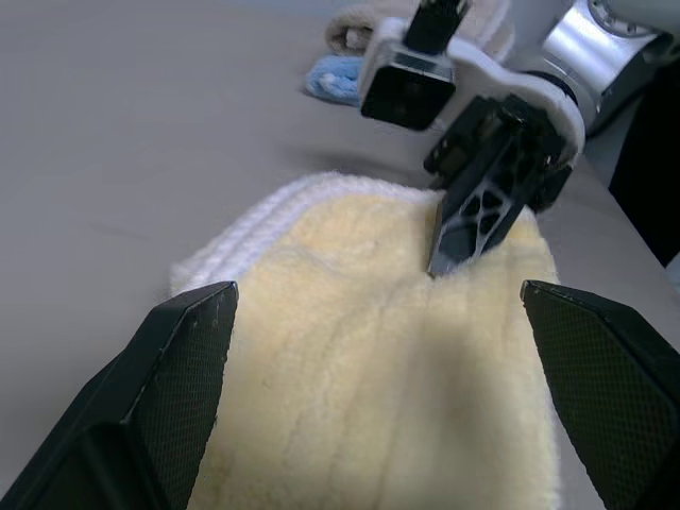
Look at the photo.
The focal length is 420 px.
The z-distance from the camera to the towel at (362, 384) is 112 mm.
The range from the camera to the point at (302, 101) is 374 mm.
Weighing the point at (495, 34) against the point at (587, 456) for camera distance, the nearer is the point at (587, 456).
